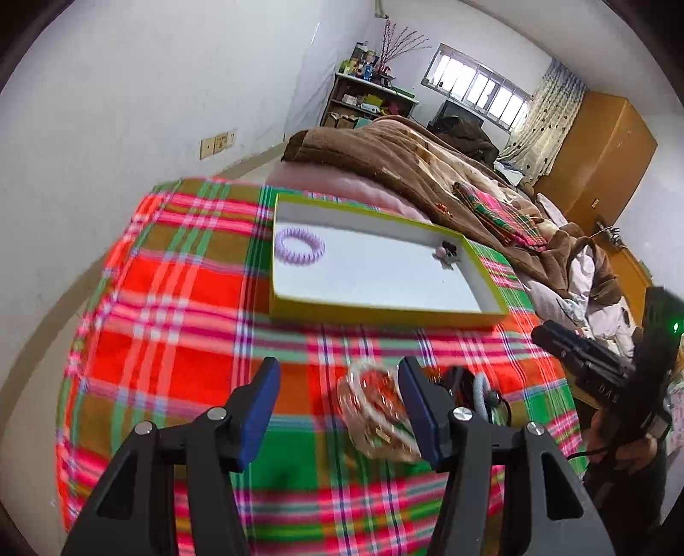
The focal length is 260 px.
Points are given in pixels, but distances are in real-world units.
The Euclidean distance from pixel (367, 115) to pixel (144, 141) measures 191.2 cm.
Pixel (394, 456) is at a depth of 15.3 cm.
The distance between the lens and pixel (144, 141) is 57.8 cm.
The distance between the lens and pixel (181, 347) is 16.3 cm.
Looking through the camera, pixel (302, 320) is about 21.1 cm away.
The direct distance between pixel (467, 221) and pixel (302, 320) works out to 58.2 cm.
